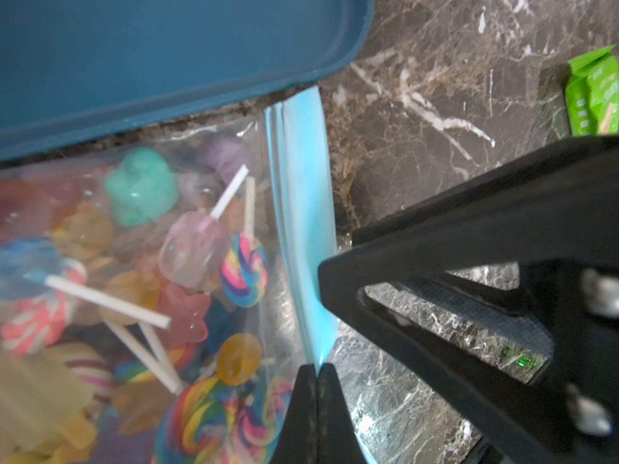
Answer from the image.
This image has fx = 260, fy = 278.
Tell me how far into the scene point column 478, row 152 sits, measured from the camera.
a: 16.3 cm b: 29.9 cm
a
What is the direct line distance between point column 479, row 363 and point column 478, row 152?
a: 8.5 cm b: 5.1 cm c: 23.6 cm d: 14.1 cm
d
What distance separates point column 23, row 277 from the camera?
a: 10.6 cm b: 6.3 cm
b
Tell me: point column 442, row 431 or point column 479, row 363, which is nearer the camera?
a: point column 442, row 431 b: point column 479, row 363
b
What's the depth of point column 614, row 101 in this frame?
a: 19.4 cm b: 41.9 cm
a
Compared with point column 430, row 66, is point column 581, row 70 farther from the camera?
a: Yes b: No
a
